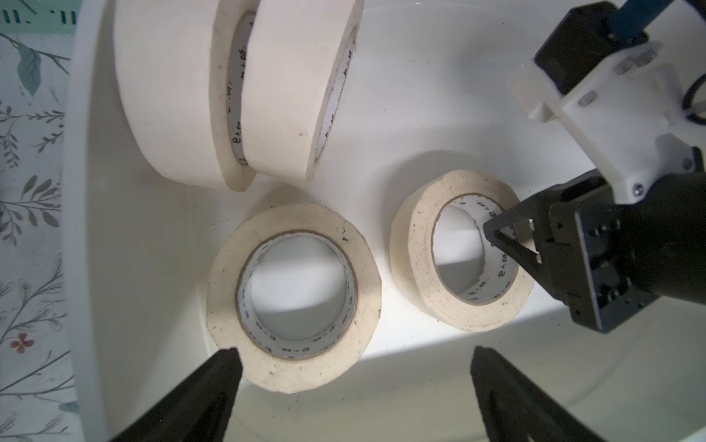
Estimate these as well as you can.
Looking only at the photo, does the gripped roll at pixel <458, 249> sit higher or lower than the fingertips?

Higher.

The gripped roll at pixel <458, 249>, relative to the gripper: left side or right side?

Right.

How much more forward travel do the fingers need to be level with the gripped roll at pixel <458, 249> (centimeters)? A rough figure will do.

13cm.

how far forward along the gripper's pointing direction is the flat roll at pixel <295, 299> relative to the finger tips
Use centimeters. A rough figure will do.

9cm.

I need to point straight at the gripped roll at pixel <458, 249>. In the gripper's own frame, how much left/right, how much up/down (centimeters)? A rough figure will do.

10cm to the right, 4cm down.

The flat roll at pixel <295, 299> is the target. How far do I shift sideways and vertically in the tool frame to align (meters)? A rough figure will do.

0.05m to the left, 0.06m down.

